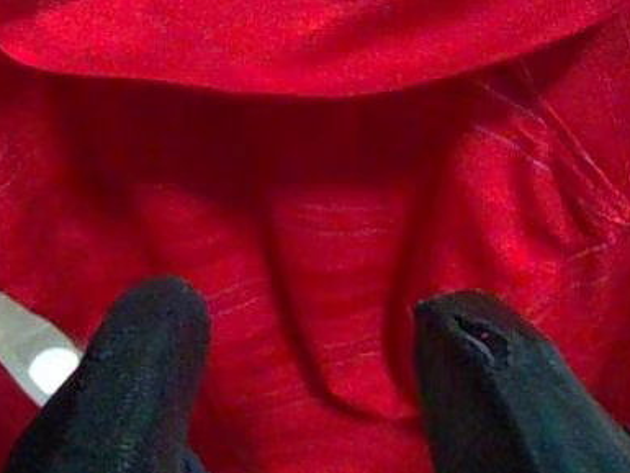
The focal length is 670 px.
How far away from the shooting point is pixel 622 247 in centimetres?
22.0

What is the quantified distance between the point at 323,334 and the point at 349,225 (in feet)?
0.190

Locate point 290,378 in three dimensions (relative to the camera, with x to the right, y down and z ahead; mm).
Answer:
(-12, 69, 318)

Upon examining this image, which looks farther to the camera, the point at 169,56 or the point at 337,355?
the point at 337,355

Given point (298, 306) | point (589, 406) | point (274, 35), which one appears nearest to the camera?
point (589, 406)

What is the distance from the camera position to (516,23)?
163mm

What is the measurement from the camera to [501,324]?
8.3cm

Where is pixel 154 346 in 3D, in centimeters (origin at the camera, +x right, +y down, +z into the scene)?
(-1.8, 1.3, 7.4)

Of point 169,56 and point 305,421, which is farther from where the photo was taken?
point 305,421

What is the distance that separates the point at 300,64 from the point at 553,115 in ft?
0.254

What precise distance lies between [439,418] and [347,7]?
0.123 meters

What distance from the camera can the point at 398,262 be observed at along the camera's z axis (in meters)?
0.254

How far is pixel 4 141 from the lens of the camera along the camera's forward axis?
28.4 centimetres

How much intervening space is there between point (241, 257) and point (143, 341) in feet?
0.661

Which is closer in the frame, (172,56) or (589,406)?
(589,406)

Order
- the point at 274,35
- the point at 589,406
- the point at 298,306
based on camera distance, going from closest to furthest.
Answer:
the point at 589,406, the point at 274,35, the point at 298,306

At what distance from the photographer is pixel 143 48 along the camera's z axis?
19.2 centimetres

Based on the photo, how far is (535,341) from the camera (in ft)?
0.258

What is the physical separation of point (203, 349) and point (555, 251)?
0.519ft

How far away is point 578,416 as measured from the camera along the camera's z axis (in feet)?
0.224

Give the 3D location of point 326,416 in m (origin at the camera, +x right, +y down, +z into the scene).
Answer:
(0.005, 0.089, 0.327)

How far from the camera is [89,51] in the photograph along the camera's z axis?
7.47 inches

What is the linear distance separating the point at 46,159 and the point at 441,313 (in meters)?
0.249
